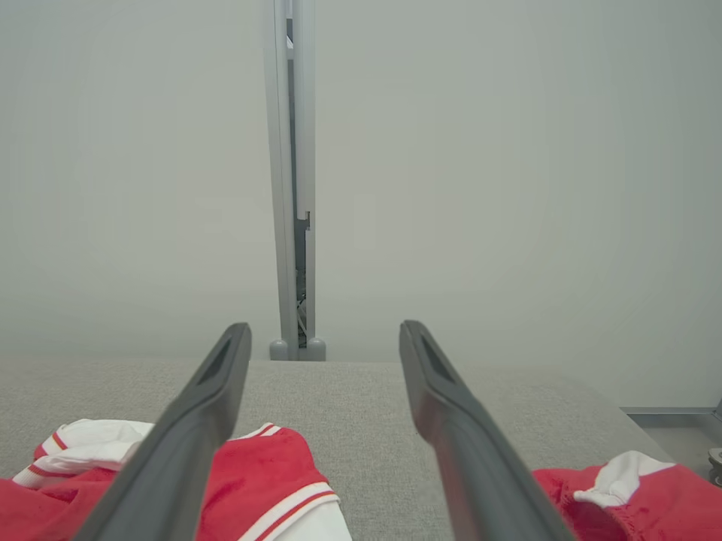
In the actual world, the garment near (262,466) is how far from the point at (5,210)?
Answer: 72.2 centimeters
In the actual world, the point at (468,132) is how far from the point at (445,226)?
Answer: 15.8 centimeters
In the actual world, the point at (563,496) is how far from the point at (252,79)?
Answer: 64.8 centimeters
In the actual world, the point at (332,354) is how far from the point at (95,423)?
Answer: 53.8 centimeters
